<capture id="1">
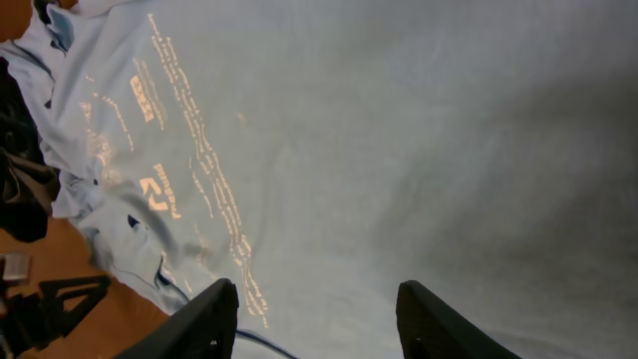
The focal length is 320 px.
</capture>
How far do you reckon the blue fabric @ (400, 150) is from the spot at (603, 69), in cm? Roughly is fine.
The distance separating the blue fabric @ (400, 150) and the spot at (603, 69) is roughly 8 centimeters.
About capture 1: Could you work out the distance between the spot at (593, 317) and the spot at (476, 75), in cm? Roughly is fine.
Going straight from the spot at (593, 317) to the spot at (476, 75) covers 10 centimeters.
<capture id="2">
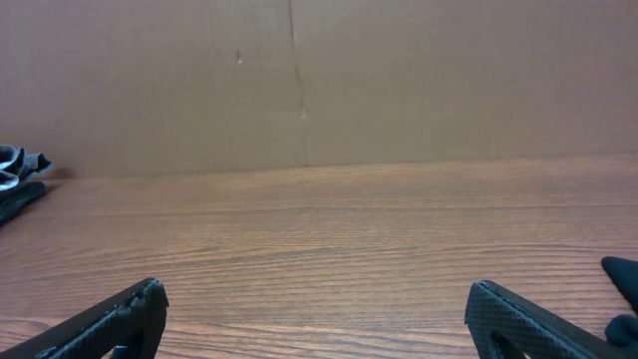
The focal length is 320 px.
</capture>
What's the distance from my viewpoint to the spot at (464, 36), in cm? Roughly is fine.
The spot at (464, 36) has a depth from the camera of 52 centimeters.
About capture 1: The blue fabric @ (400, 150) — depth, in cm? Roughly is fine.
Looking through the camera, the blue fabric @ (400, 150) is about 15 centimeters away.
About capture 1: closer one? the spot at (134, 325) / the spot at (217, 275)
Between the spot at (134, 325) and the spot at (217, 275), the one that comes first in depth is the spot at (217, 275).
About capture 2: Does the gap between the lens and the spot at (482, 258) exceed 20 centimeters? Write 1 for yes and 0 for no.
1
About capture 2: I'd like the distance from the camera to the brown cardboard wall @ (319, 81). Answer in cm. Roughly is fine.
Seen from the camera, the brown cardboard wall @ (319, 81) lies at a depth of 57 centimeters.
